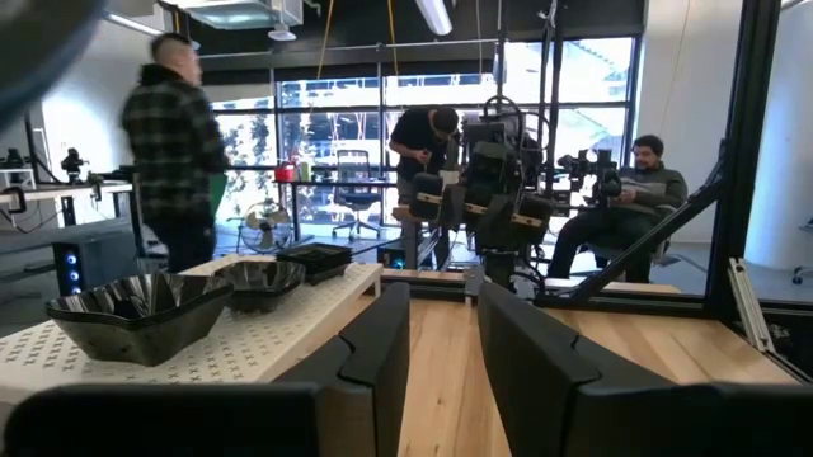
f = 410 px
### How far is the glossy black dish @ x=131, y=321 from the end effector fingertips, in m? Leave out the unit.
0.215

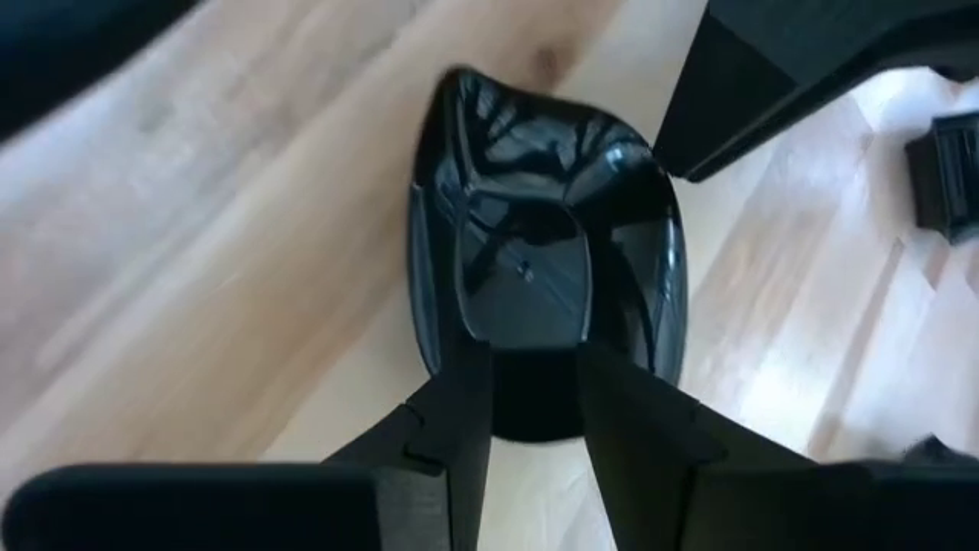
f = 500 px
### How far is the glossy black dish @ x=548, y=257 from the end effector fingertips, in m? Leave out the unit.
0.027

